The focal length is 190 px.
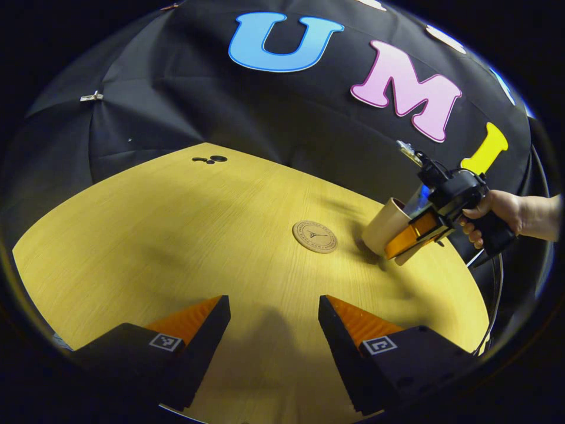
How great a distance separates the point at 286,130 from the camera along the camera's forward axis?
550mm

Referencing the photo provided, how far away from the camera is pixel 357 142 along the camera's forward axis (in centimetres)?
52.4

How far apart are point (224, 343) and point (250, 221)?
0.740 feet

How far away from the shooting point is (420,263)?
0.35 meters

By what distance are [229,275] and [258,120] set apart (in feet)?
1.76

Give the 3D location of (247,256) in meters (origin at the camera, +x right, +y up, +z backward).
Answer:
(-0.047, -0.068, -0.245)

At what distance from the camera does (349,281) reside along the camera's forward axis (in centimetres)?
25.3

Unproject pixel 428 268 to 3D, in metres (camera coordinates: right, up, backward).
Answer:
(0.352, -0.151, -0.333)

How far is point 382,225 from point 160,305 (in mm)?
353

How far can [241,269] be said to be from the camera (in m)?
0.22

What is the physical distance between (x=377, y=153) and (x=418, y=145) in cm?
15.5

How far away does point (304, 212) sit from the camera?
40.8 centimetres

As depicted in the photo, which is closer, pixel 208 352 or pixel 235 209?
pixel 208 352

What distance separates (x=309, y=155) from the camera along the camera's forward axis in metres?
0.60

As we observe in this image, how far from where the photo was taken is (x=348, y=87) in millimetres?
399

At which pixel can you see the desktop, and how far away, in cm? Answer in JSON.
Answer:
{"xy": [149, 235], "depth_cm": 20.9}

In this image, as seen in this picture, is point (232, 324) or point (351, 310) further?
point (232, 324)

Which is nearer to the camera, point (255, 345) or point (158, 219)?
point (255, 345)
